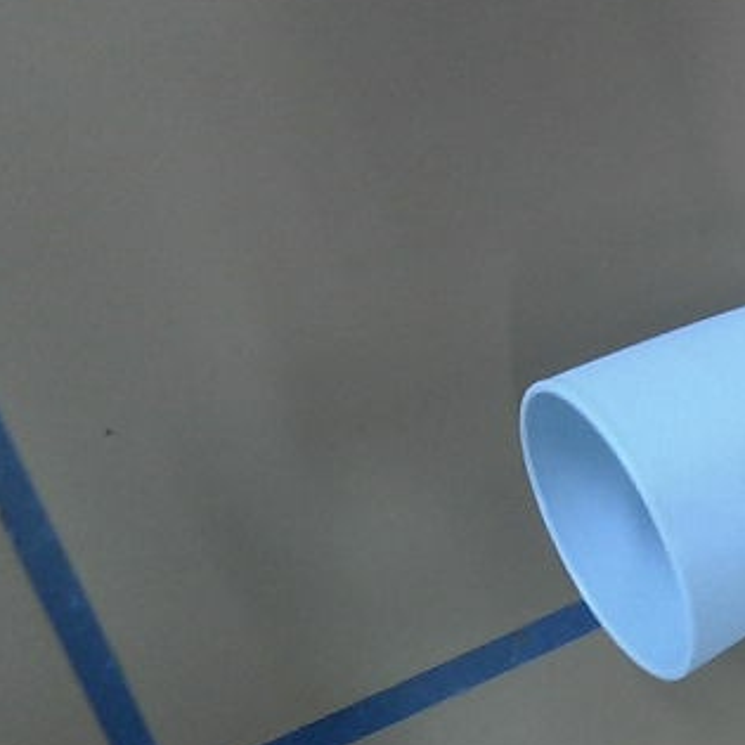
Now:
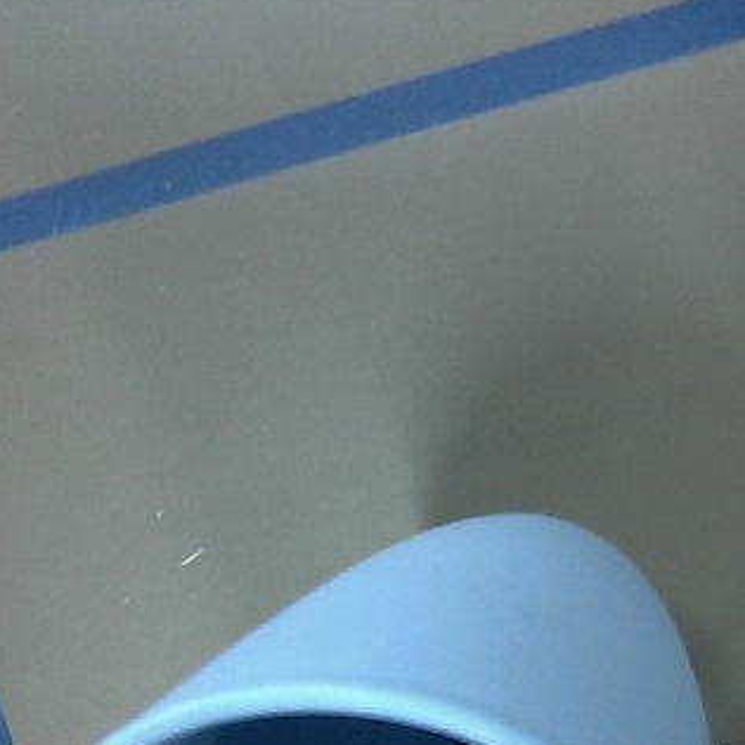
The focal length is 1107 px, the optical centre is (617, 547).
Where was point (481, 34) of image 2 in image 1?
out of view
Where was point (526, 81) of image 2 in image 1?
out of view
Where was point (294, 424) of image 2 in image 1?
out of view
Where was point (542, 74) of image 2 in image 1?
out of view
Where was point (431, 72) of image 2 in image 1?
out of view
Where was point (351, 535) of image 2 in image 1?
out of view
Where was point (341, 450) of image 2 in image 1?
out of view
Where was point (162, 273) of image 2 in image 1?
out of view
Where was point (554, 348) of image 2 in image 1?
out of view
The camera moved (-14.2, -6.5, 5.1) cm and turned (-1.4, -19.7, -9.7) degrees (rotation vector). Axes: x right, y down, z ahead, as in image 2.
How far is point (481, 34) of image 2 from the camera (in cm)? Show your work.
Match in image 1: out of view, so can't triangulate
Depth ≈ 21.9 cm
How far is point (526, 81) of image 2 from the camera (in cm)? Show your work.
Match in image 1: out of view, so can't triangulate
Depth ≈ 22.0 cm
